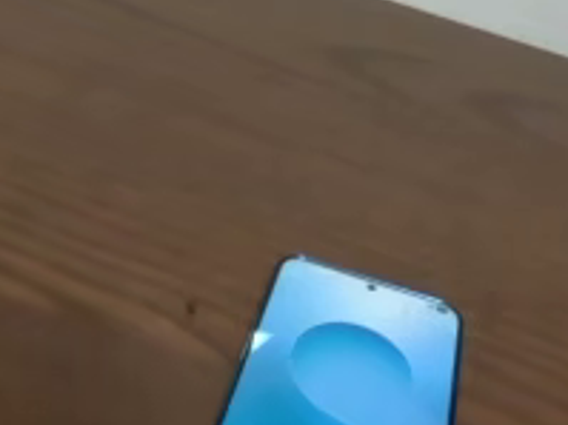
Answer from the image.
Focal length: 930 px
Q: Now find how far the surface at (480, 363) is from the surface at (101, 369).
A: 14.2 cm
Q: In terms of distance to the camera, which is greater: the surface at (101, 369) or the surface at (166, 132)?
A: The surface at (166, 132)
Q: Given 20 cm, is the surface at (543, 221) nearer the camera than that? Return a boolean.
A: False
